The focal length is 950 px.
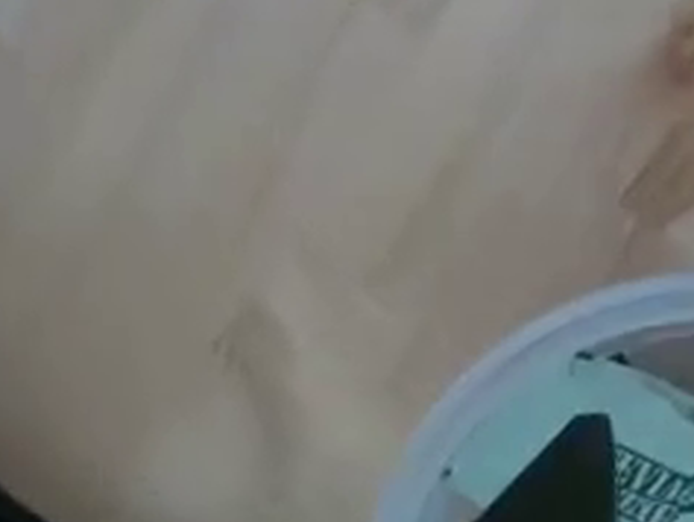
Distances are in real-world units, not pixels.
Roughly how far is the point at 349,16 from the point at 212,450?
3.51 inches

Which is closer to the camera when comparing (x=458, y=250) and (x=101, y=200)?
(x=458, y=250)

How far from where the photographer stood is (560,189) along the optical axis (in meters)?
0.17

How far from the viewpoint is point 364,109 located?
17.9cm

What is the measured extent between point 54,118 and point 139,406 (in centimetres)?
5.8

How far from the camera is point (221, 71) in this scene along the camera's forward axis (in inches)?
7.33

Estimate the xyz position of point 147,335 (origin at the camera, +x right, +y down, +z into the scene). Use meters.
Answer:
(-0.037, 0.015, 0.200)

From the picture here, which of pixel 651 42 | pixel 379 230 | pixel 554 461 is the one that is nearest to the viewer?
pixel 554 461

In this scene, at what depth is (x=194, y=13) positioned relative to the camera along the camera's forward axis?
7.32 inches

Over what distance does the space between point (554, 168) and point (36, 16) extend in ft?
0.33

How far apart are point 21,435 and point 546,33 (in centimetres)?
13.3

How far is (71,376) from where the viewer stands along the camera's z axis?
20.6 centimetres

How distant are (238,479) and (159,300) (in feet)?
0.13

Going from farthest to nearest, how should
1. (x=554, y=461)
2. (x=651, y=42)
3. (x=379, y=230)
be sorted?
(x=379, y=230), (x=651, y=42), (x=554, y=461)

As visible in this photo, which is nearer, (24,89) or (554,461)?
(554,461)

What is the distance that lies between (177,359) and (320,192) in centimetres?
4.5

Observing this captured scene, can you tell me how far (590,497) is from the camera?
8.0 centimetres

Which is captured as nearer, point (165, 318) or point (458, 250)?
point (458, 250)

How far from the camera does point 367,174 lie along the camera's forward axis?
18.1 cm

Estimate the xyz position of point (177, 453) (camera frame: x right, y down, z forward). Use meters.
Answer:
(-0.032, 0.038, 0.203)

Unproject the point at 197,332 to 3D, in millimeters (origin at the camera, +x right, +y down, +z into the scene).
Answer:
(-27, 14, 197)

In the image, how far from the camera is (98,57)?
193 mm

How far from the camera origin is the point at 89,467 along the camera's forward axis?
20.9 cm
